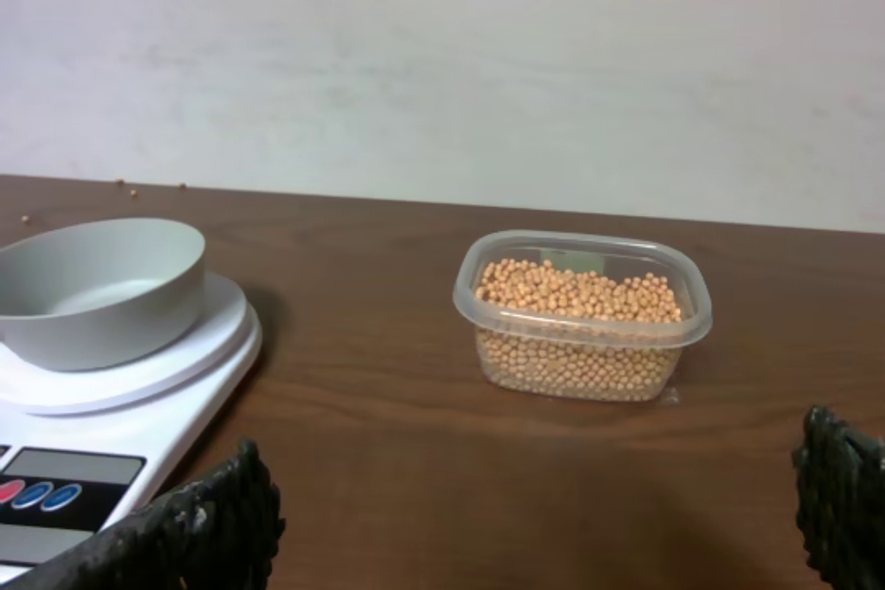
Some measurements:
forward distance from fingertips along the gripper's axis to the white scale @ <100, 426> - 15.4 centimetres
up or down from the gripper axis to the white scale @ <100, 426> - down
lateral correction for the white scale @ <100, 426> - left: 22.6 centimetres
